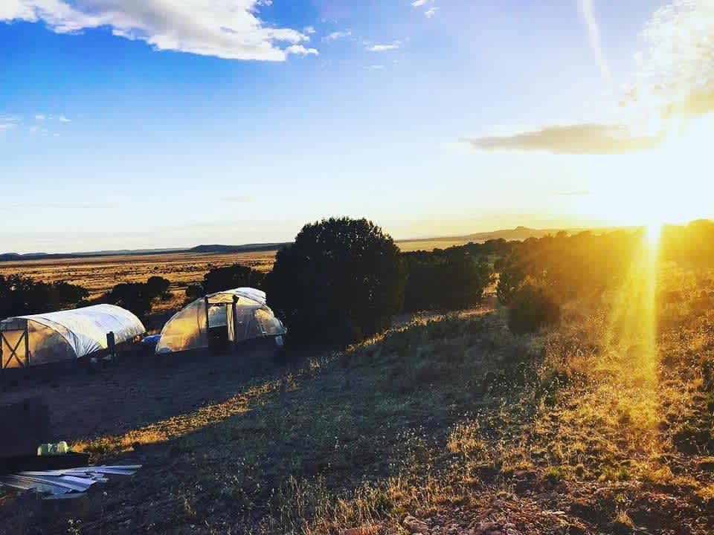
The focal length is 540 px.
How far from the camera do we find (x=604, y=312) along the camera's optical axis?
19578 mm

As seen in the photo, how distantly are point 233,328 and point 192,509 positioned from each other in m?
21.3

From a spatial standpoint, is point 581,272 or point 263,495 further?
point 581,272

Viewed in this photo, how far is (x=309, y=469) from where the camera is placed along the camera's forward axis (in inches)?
394

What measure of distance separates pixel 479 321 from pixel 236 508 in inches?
595

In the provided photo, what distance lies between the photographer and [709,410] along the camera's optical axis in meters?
9.48

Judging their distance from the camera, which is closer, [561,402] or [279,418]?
[561,402]

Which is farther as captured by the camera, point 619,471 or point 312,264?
point 312,264

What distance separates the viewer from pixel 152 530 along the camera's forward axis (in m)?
8.40

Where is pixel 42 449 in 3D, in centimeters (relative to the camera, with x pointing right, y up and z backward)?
(-666, -386, -1138)

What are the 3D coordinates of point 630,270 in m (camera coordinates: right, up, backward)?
(16.52, -0.16, -32.50)

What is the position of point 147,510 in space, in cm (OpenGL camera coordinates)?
(-357, -415, -916)

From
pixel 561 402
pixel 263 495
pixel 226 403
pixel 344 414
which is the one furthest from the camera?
pixel 226 403

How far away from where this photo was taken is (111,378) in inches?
976

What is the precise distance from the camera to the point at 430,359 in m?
18.1

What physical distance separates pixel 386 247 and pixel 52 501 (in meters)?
20.3

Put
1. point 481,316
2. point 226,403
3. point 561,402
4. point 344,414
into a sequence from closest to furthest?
point 561,402 → point 344,414 → point 226,403 → point 481,316

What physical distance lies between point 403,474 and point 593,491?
2970mm

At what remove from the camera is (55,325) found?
26.7 meters

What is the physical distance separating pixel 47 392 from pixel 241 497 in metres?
17.5

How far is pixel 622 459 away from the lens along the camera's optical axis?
8156 millimetres

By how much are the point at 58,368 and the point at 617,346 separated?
2463 cm

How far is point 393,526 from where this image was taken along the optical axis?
6766 millimetres
